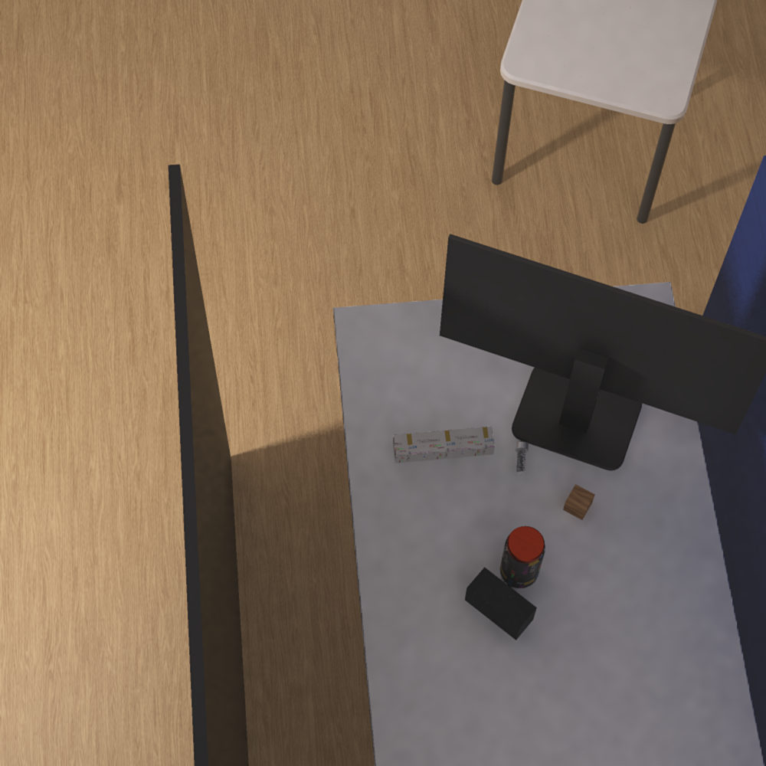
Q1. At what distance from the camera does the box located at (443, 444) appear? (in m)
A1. 3.12

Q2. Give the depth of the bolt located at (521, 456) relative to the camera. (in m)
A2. 3.13

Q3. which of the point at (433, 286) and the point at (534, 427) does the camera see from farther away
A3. point at (433, 286)

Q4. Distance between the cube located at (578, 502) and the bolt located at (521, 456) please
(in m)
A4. 0.14

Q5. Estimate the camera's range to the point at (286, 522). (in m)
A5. 3.85

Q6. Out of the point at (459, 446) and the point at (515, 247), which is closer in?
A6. point at (459, 446)

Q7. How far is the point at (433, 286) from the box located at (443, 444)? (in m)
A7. 1.06

